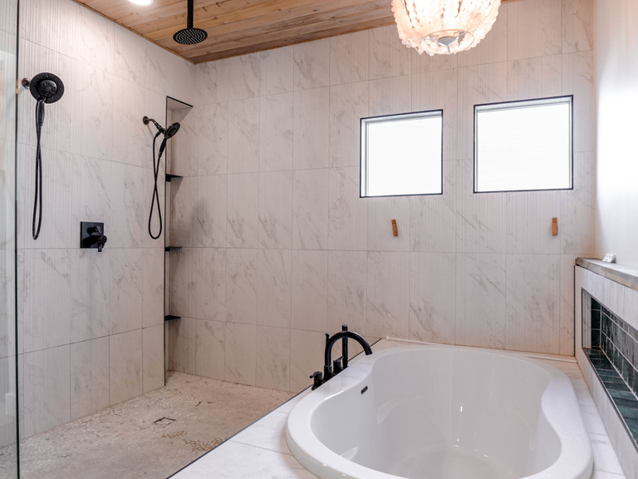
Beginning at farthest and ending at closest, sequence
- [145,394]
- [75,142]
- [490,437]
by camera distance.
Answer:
[145,394] > [75,142] > [490,437]

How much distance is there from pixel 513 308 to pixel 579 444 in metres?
1.24

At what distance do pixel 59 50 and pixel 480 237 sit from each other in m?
2.72

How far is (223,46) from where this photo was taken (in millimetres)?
3139

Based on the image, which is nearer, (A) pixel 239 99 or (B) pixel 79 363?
(B) pixel 79 363

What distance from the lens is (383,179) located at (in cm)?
289

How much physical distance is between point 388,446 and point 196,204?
7.37ft

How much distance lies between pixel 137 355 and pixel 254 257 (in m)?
1.06

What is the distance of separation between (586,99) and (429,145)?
0.86m

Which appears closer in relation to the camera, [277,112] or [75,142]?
[75,142]

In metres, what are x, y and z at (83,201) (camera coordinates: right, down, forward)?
(-1.45, -0.23, 2.59)

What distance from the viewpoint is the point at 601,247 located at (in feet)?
7.16

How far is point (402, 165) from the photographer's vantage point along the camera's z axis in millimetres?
2843

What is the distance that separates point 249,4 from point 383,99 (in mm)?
1012

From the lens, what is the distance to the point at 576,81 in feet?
7.90

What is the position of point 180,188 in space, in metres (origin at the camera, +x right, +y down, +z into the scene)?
(-1.13, -0.42, 3.45)

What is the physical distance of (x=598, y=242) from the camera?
7.41ft

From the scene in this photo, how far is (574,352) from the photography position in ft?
7.93

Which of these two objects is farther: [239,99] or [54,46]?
[239,99]

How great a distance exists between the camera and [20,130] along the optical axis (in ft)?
7.46

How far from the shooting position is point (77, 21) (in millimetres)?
2564

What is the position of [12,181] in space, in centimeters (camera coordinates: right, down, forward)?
(-104, -20, 142)

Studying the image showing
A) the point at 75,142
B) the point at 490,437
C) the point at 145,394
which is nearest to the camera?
the point at 490,437
